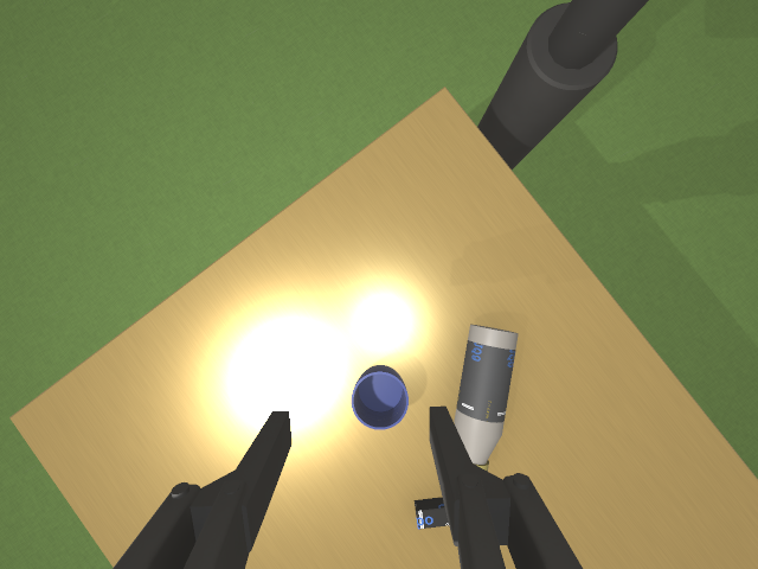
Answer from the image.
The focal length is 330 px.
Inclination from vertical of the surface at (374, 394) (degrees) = 90
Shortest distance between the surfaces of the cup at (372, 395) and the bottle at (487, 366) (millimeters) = 49
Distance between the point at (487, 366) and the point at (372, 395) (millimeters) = 117
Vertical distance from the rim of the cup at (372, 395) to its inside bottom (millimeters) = 36
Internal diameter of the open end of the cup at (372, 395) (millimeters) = 48
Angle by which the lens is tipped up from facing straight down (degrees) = 2
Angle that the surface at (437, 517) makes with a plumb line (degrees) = 90
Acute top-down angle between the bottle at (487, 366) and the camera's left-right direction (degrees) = 80
